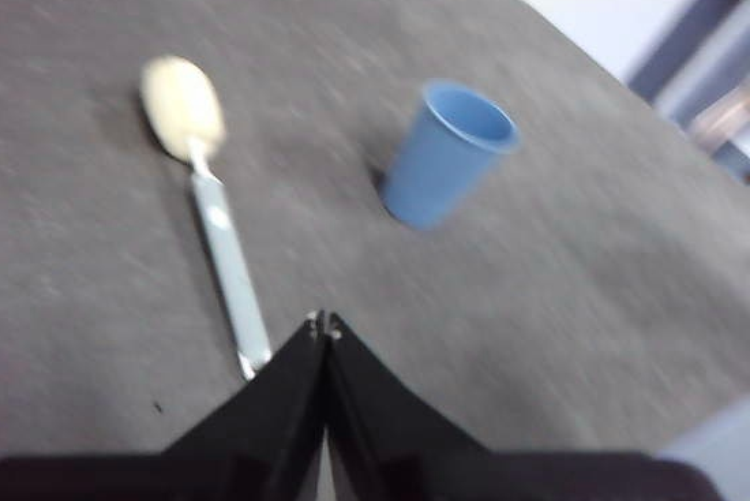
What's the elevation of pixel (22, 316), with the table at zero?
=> Its height is 0.000 metres.
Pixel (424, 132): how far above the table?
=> Its height is 0.088 metres.
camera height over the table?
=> It's 0.319 metres up.
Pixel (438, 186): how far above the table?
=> It's 0.053 metres up.
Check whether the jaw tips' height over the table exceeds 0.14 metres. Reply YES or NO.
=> YES
